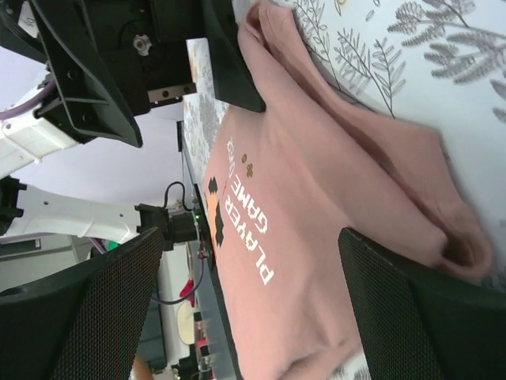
the pink cloth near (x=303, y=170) left or right of hand = right
forward reach from fingertips to the pink cloth (millimeters) = 40
